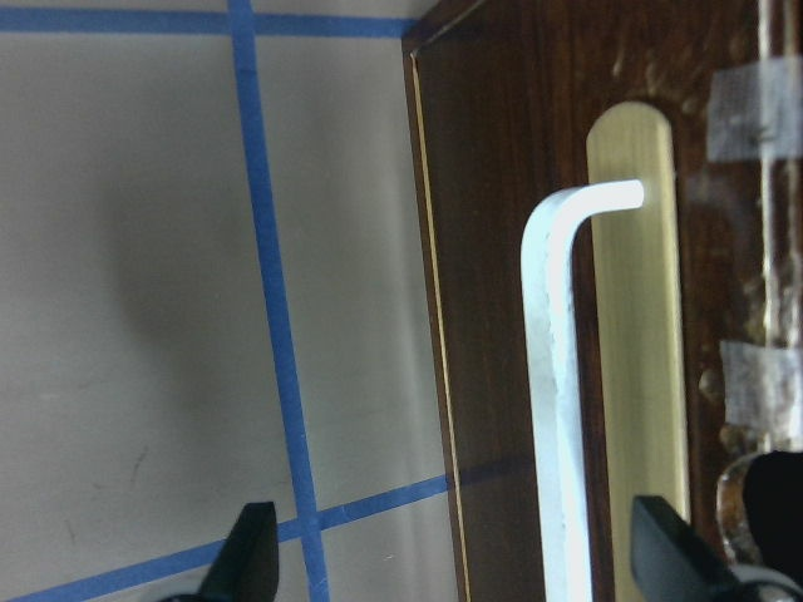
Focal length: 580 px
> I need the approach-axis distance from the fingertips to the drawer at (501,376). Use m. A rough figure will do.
0.09 m ahead.
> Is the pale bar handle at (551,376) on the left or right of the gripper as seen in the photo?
Pretty sure it's right.
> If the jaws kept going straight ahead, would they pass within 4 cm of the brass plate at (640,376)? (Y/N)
N
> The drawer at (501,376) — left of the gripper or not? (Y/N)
N
